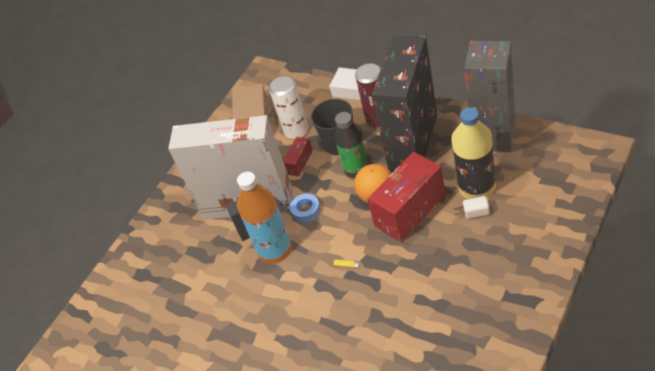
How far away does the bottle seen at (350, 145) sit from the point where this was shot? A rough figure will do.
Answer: 1.6m.
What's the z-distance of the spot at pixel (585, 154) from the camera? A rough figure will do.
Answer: 1.6m.
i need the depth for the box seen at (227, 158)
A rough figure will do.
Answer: 1.6m.
